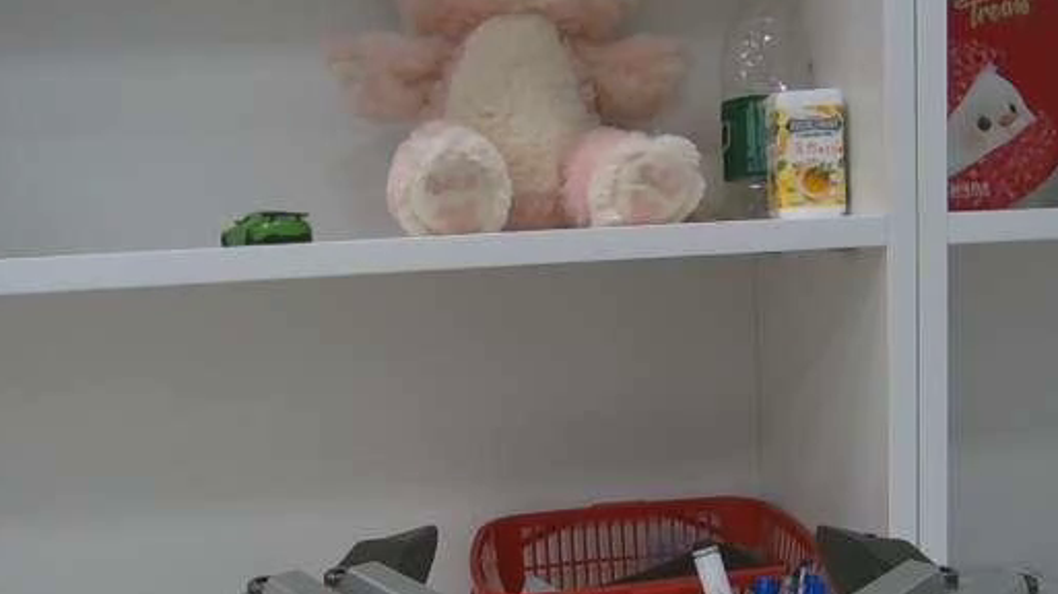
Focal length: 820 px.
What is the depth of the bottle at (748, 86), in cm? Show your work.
Real size ≈ 4.6 cm
Edges: (722, 86), (790, 87)
Apparent size = sqrt((790 - 722)^2 + (87 - 86)^2) = 68 px
Depth = focal length * real size / apparent size = 820 * 4.6 / 68 = 55.5 cm
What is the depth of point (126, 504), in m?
0.670
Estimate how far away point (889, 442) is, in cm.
48.6
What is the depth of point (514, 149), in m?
0.539
